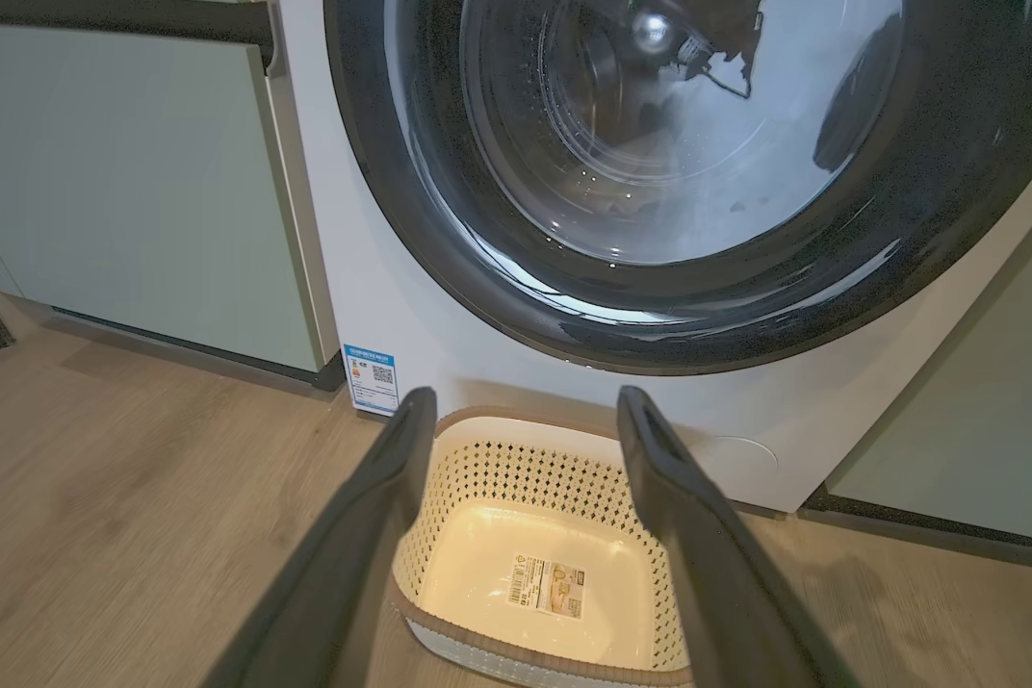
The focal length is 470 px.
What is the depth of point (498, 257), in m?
0.42
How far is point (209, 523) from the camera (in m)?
0.55
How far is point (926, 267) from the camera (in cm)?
31.8
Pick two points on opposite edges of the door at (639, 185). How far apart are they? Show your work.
Physical size ≈ 45.4 cm
Edge pixels: (369, 185), (1026, 185)
Size in the image = 1026 - 369 = 657 px
